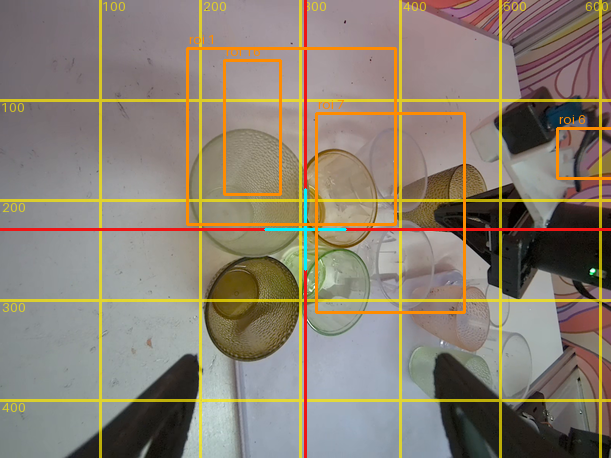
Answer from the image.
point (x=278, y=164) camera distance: 192 mm.
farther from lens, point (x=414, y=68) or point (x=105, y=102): Point (x=414, y=68).
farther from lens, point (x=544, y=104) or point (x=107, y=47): Point (x=107, y=47).
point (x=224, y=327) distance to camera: 234 mm.
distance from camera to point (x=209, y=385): 249 mm.
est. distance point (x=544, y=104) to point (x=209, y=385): 352 mm.
